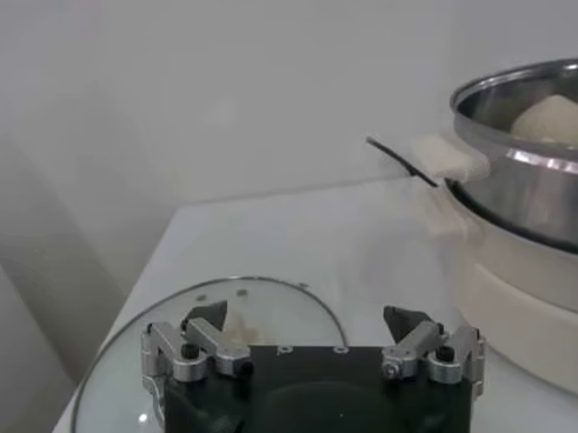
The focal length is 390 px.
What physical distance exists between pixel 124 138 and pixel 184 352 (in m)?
0.648

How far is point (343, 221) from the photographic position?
0.632 m

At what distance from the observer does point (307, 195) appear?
0.728 metres

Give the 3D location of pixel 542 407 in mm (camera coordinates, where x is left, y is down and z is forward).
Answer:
(-215, 162, 326)

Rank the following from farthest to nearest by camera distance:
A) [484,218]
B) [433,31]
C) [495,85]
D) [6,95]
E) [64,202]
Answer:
1. [64,202]
2. [6,95]
3. [433,31]
4. [495,85]
5. [484,218]

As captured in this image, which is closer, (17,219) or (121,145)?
(121,145)

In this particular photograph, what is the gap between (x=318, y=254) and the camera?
0.567m

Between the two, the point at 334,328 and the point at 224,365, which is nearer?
the point at 224,365

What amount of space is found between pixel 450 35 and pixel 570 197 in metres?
0.447

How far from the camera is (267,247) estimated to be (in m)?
0.601

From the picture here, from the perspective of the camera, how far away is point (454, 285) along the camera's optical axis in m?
0.410

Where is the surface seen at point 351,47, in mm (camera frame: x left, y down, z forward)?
(-100, -270, 620)

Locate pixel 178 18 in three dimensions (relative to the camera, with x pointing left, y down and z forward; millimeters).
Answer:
(175, -313, 610)

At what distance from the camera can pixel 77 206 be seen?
30.97 inches

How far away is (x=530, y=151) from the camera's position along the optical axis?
26.3cm

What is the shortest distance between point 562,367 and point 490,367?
0.065 m

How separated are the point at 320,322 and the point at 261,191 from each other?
36.7cm

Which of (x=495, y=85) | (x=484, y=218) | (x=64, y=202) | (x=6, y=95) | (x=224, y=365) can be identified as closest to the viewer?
(x=224, y=365)

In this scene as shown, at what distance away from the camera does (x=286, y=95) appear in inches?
26.13

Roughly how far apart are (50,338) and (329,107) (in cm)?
91.2

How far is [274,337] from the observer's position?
431mm

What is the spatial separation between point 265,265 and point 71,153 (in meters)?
0.457

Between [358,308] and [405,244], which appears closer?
[358,308]
